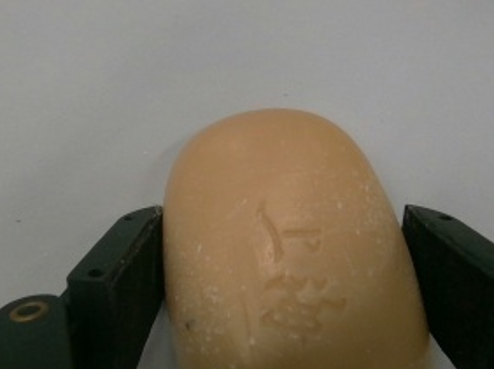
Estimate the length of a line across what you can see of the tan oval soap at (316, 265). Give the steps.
Real size ≈ 5.0 cm
Edges: (166, 271), (410, 262)
Apparent size = sqrt((410 - 166)^2 + (271 - 262)^2) = 244 px
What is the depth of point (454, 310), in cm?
7.4
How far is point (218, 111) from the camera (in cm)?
12.5
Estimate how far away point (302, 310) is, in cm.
6.7
